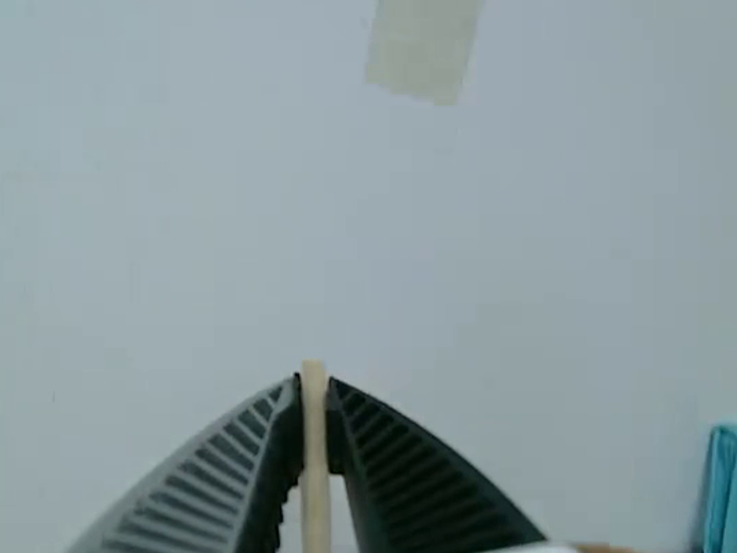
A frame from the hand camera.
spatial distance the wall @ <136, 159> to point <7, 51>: 6 cm.
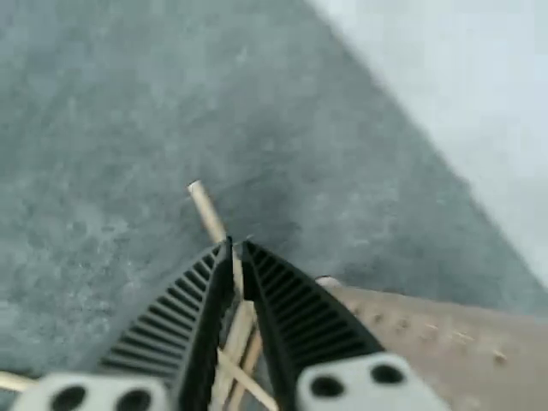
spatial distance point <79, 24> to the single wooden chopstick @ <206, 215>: 13 cm.
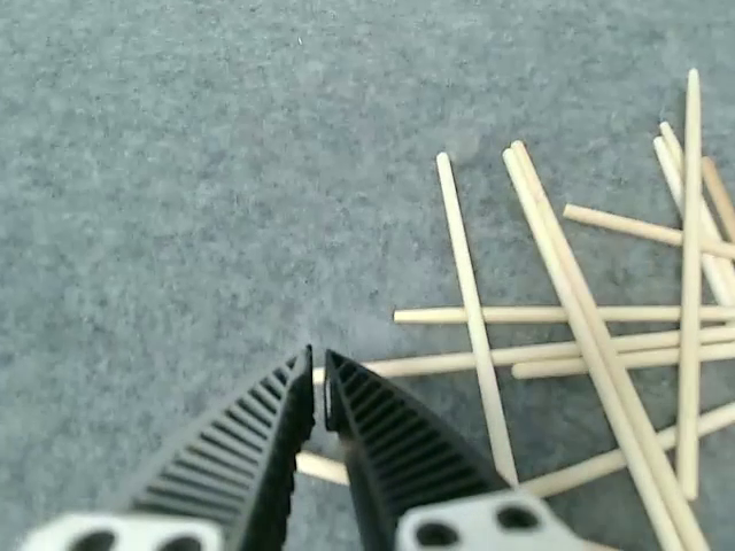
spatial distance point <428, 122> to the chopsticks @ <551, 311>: 10 cm.
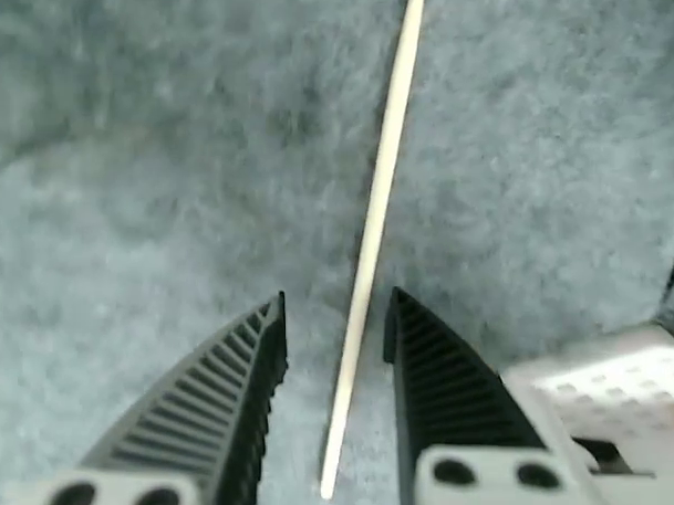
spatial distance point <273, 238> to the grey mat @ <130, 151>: 5 cm.
